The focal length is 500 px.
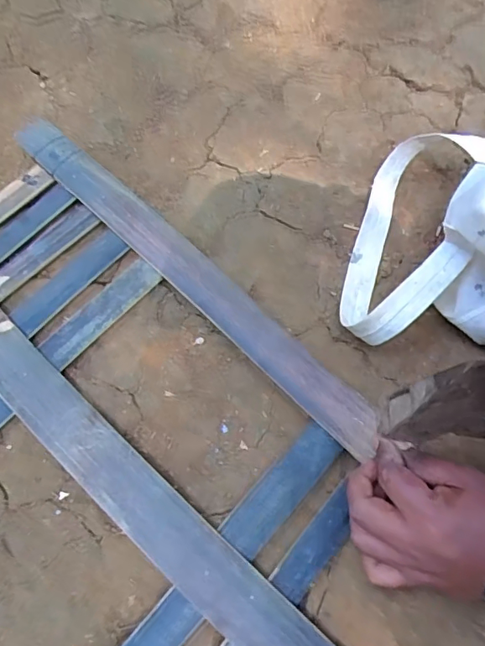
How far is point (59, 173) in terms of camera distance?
0.489 m

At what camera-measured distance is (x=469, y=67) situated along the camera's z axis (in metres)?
0.554

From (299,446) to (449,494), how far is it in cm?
12.0

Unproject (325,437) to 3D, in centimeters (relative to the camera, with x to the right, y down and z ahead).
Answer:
(6.8, 9.4, 41.5)

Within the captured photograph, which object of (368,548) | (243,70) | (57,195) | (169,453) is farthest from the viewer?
(243,70)

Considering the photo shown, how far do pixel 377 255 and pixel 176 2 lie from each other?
38.6 centimetres

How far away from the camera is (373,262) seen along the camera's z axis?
48.2cm

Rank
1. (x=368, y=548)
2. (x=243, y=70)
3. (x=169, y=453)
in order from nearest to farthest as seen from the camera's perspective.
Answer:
(x=368, y=548), (x=169, y=453), (x=243, y=70)

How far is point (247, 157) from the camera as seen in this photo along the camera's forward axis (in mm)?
518

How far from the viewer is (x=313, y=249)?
0.489 metres

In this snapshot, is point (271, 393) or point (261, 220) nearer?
point (271, 393)

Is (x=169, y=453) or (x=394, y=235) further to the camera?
(x=394, y=235)

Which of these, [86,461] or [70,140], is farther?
[70,140]

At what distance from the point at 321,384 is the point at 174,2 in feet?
1.578

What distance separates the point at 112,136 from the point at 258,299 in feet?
0.787

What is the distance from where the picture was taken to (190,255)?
0.460 m

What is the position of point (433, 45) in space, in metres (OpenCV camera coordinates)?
(0.214, -0.311, 0.564)

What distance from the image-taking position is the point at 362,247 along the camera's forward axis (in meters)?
0.487

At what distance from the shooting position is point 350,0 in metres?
0.589

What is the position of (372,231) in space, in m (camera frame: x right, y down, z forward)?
(0.127, -0.089, 0.490)

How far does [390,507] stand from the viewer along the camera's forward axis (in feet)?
1.171

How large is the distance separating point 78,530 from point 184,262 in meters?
0.239

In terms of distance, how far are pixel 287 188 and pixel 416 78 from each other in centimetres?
20.4
